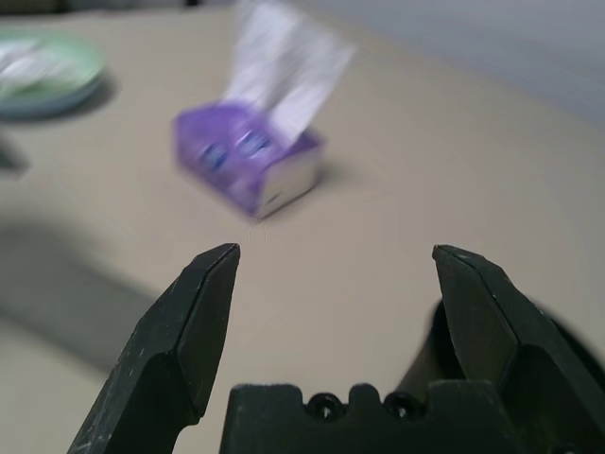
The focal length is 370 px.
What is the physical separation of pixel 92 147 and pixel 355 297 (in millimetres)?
338

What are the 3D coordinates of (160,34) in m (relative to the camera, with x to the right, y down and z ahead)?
(-0.284, -0.399, 0.780)

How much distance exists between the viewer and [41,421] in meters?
0.212

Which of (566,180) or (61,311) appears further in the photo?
(566,180)

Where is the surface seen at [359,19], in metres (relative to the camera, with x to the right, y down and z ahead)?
(0.174, -0.563, 1.021)

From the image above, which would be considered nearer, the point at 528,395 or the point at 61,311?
the point at 528,395

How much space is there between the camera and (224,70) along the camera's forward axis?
0.686m

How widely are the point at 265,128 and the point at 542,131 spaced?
2.217 feet

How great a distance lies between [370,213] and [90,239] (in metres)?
0.284

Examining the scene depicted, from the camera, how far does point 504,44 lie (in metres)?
0.872

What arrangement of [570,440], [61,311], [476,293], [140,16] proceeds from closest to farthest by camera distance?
[570,440]
[476,293]
[61,311]
[140,16]

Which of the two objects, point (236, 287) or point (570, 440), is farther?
point (236, 287)

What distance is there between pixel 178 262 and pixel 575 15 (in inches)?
37.60

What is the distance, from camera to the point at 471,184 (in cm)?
52.9

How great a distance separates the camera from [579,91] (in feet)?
2.744

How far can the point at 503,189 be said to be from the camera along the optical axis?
538mm

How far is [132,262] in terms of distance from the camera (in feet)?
1.024

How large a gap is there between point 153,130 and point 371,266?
1.059 ft

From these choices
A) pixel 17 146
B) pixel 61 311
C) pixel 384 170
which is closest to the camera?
pixel 61 311

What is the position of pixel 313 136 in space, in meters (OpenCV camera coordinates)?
(0.018, -0.095, 0.404)

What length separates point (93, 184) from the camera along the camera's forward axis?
0.377 m

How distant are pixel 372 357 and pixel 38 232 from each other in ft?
0.969

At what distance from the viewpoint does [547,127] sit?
31.16 inches
